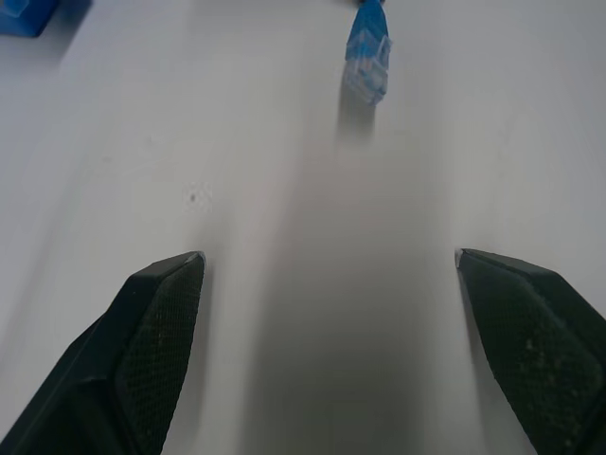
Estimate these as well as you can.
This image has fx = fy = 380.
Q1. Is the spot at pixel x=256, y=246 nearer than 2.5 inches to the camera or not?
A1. nope

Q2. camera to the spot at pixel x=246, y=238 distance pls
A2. roughly 118 millimetres

